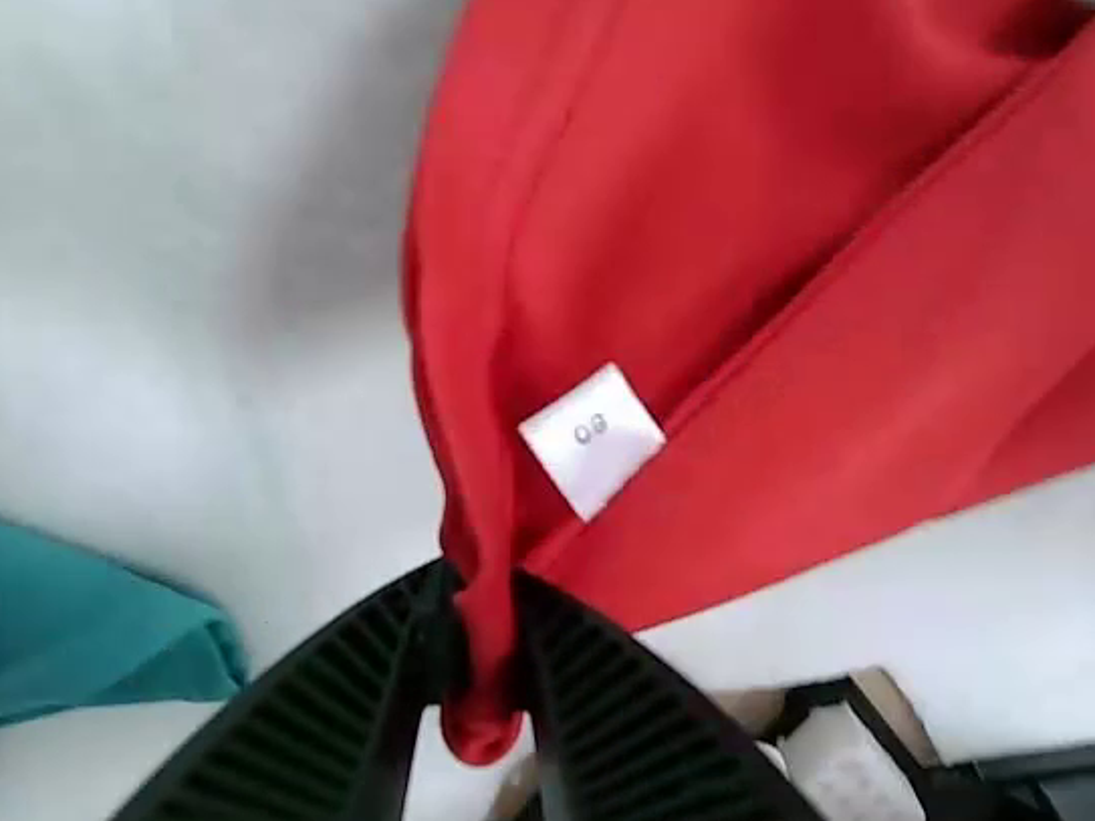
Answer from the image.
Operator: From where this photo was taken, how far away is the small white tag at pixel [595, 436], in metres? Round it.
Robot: It's 0.17 m away.
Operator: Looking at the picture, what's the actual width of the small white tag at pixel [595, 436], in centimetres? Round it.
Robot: It measures about 2 cm.
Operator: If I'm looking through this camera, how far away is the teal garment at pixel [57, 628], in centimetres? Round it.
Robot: Roughly 19 cm from the viewpoint.
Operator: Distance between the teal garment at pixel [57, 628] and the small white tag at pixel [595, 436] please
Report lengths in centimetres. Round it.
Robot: About 12 cm.
